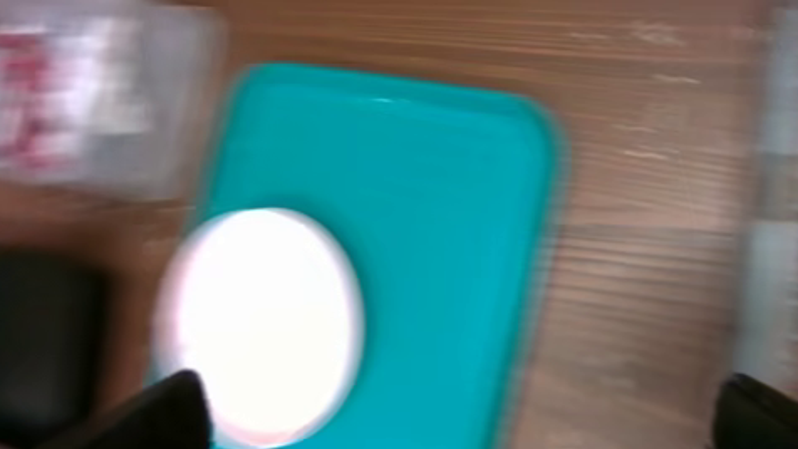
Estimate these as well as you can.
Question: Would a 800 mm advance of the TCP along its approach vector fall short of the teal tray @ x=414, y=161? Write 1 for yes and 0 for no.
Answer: 0

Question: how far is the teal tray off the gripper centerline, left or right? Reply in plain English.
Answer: Best guess: 37 mm left.

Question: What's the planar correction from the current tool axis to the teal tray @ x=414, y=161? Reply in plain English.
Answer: Go 37 mm left and 74 mm down.

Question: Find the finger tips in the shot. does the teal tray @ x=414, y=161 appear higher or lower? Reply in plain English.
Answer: In the shot, the teal tray @ x=414, y=161 appears higher than the finger tips.

